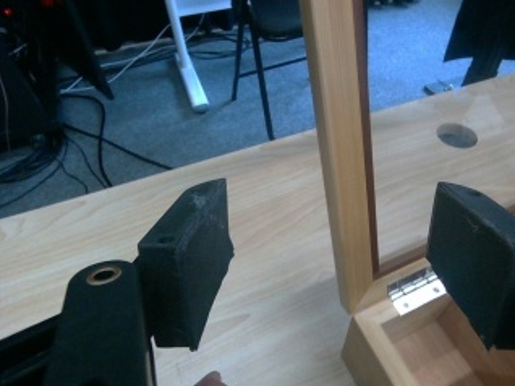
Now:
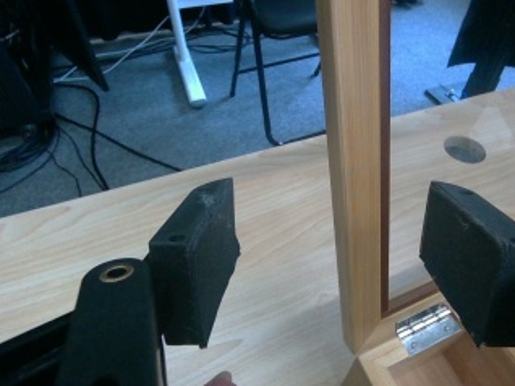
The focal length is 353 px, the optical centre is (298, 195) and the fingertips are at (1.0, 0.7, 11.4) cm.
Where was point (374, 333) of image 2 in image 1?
[367, 294]
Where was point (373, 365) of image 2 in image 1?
[367, 323]
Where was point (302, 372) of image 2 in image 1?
[305, 341]
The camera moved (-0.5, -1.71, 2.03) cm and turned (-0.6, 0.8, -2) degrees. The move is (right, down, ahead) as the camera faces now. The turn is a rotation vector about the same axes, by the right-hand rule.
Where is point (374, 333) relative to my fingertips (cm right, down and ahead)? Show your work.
Match in image 1: (367, 294)
Lens distortion: small
With the camera's turn undone = (367, 294) rotated by (0.6, -0.8, 2) degrees = (358, 292)
Parallax in y = 292 - 333 = -41 px
Pixels from centre = 292 - 195 = 97 px
Depth = (focal length * move down - pixels from centre * move ahead) / parallax = (353 * (-1.71) - 97 * 2.03) / (-41) = (-603.63 - 196.91) / (-41) = -800.54 / (-41) = 19.5 cm
Right of the camera = (x - centre x) * depth / focal length = (374 - 298) * 19.5 / 353 = 4.2 cm
Down from the camera = (y - centre y) * depth / focal length = (333 - 195) * 19.5 / 353 = 7.6 cm
Offset = (right, down, depth) - fingertips = (4.2, 7.6, 19.5) - (1.0, 0.7, 11.4) = (3.2, 6.9, 8.1) cm
Between the fingers? no
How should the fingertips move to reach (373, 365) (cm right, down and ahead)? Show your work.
Match in image 1: (367, 323)
Lens distortion: small
With the camera's turn undone = (367, 323) rotated by (0.6, -0.8, 2) degrees = (357, 321)
Parallax in y = 321 - 365 = -44 px
Pixels from centre = 321 - 195 = 126 px
Depth = (focal length * move down - pixels from centre * move ahead) / parallax = (353 * (-1.71) - 126 * 2.03) / (-44) = (-603.63 - 255.78) / (-44) = -859.41 / (-44) = 19.5 cm
Right of the camera = (x - centre x) * depth / focal length = (373 - 298) * 19.5 / 353 = 4.1 cm
Down from the camera = (y - centre y) * depth / focal length = (365 - 195) * 19.5 / 353 = 9.4 cm
Offset = (right, down, depth) - fingertips = (4.1, 9.4, 19.5) - (1.0, 0.7, 11.4) = (3.1, 8.7, 8.1) cm
Between the fingers? no
